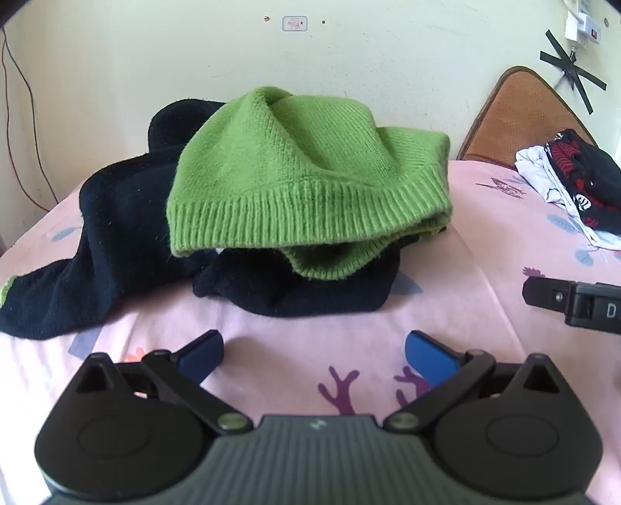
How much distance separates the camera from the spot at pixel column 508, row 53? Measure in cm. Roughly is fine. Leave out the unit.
28
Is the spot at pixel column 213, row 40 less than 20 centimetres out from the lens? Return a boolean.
False
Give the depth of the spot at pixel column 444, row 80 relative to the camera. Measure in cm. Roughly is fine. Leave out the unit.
33
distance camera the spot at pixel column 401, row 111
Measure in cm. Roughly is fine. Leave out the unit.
37
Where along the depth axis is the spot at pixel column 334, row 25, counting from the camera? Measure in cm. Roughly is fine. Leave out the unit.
29
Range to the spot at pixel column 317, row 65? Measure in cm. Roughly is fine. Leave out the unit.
33
